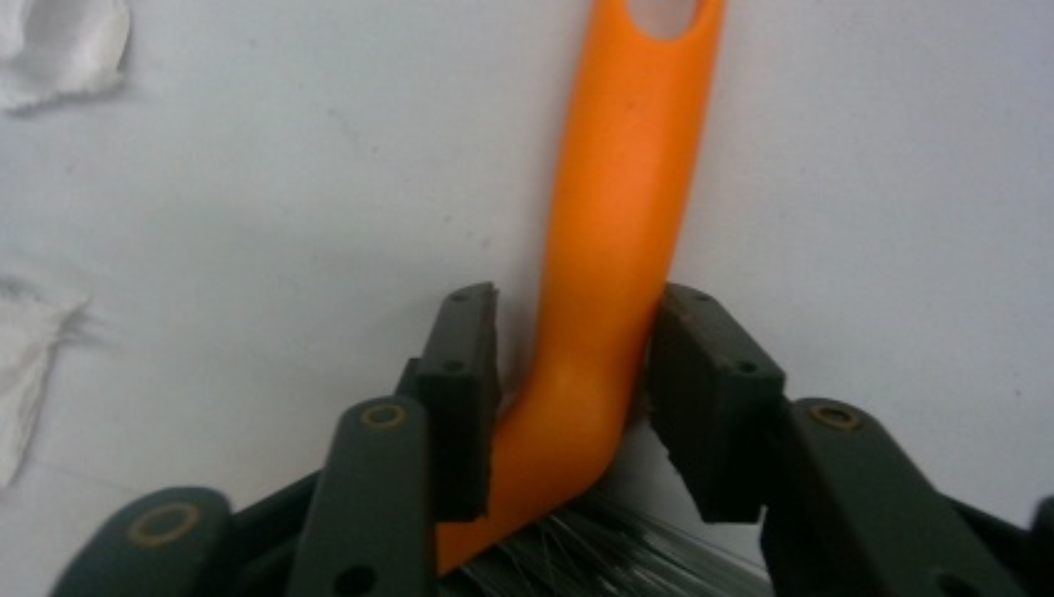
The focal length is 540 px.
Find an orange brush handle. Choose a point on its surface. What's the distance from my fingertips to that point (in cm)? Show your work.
Where the fingertips would meet: pixel (568, 329), depth ≈ 11.2 cm
Orange brush handle: pixel (637, 105), depth ≈ 9.2 cm
Forward = object depth - fingertip depth = 9.2 - 11.2 = -2.0 cm
Right of the fingertips ≈ 1.0 cm
Down from the fingertips ≈ -3.9 cm
Distance = √(forward² + right² + down²) = √((-2.0)² + 1.0² + (-3.9)²) = 4.5 cm
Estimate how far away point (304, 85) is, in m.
0.109
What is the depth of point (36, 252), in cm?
11.0
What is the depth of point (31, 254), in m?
0.109
